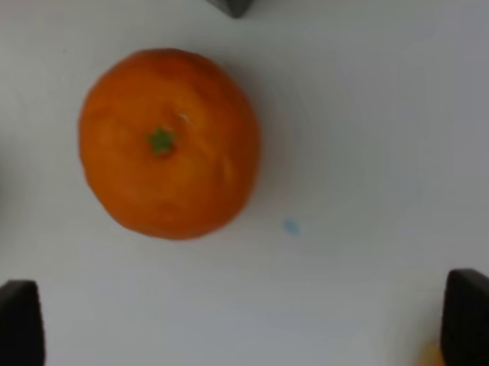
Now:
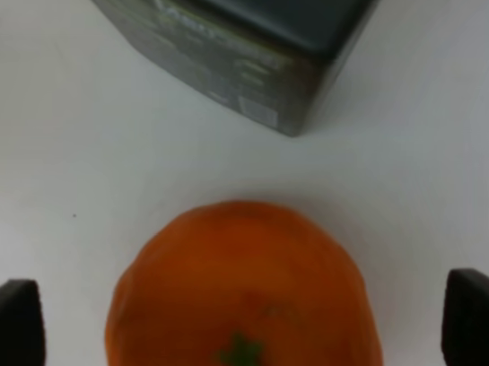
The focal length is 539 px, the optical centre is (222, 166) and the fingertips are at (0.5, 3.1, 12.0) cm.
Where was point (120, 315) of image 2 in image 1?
[87, 110]
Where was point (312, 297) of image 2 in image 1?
[209, 113]
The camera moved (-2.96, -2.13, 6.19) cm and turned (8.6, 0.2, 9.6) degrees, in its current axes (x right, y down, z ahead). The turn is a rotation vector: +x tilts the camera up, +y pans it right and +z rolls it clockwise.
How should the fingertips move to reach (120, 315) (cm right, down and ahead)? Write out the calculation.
Match in image 1: (87, 110)
Lens distortion: small
Corrected for the turn = (87, 110) rotated by (-8.6, -0.2, -9.6) degrees = (84, 214)
Parallax in y = 214 - 315 = -101 px
Pixels from centre = 214 - 166 = 48 px
Depth = (focal length × move down - pixels from centre × move ahead) / parallax = (539 × (-2.13) - 48 × 6.19) / (-101) = (-1148.07 - 297.12) / (-101) = -1445.19 / (-101) = 14.3 cm
Right of the camera = (x - centre x) × depth / focal length = (120 - 222) × 14.3 / 539 = -2.7 cm
Down from the camera = (y - centre y) × depth / focal length = (315 - 166) × 14.3 / 539 = 4.0 cm
From the fingertips = (right, down, depth) - fingertips = (-2.7, 4.0, 14.3) - (0.5, 3.1, 12.0) = (-3.2, 0.9, 2.3) cm
Between the fingers? no
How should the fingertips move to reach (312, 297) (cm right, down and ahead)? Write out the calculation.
Match in image 1: (209, 113)
Lens distortion: small
Corrected for the turn = (209, 113) rotated by (-8.6, -0.2, -9.6) degrees = (205, 197)
Parallax in x = 205 - 312 = -107 px
Pixels from centre = 205 - 222 = -17 px
Depth = (focal length × move right - pixels from centre × move ahead) / parallax = (539 × (-2.96) - (-17) × 6.19) / (-107) = (-1595.44 - (-105.23)) / (-107) = -1490.21 / (-107) = 13.9 cm
Right of the camera = (x - centre x) × depth / focal length = (312 - 222) × 13.9 / 539 = 2.3 cm
Down from the camera = (y - centre y) × depth / focal length = (297 - 166) × 13.9 / 539 = 3.4 cm
From the fingertips = (right, down, depth) - fingertips = (2.3, 3.4, 13.9) - (0.5, 3.1, 12.0) = (1.8, 0.3, 1.9) cm
Between the fingers? no
